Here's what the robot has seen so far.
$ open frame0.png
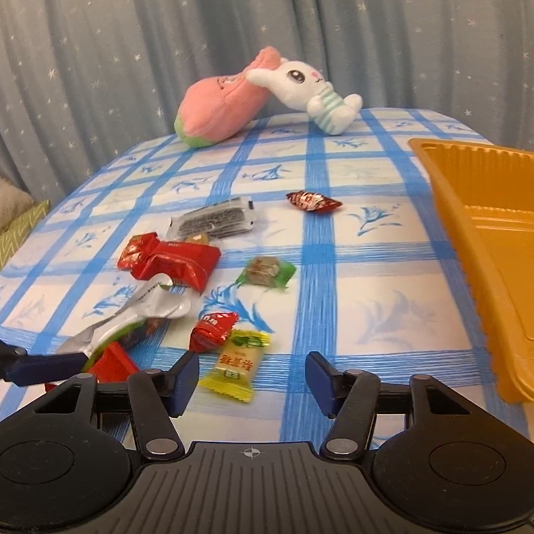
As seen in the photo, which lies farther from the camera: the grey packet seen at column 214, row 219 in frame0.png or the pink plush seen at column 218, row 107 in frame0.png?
The pink plush is deeper.
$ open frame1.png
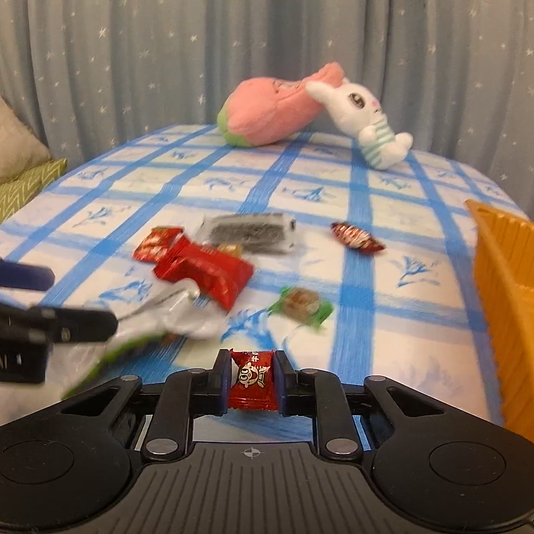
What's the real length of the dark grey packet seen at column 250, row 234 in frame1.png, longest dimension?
Somewhere around 9 cm.
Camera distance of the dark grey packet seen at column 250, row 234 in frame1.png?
Roughly 26 cm.
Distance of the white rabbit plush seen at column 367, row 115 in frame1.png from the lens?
The white rabbit plush seen at column 367, row 115 in frame1.png sits about 39 cm away.
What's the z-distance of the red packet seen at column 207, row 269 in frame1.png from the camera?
The red packet seen at column 207, row 269 in frame1.png sits about 21 cm away.
